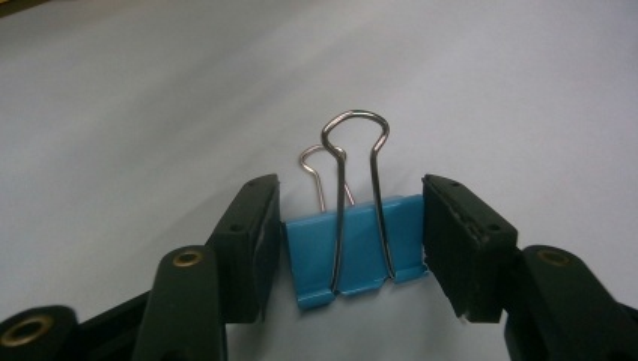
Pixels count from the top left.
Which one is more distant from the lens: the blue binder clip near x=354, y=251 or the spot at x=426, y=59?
It would be the spot at x=426, y=59.
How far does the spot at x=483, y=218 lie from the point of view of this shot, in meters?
Approximately 0.070 meters.
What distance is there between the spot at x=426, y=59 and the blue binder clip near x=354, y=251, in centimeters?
Around 10.7 centimeters, point to point.
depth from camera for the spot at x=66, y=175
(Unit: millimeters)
It's about 112 millimeters away.
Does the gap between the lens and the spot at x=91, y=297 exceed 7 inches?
no
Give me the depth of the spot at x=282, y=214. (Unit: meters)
0.114 meters or so.
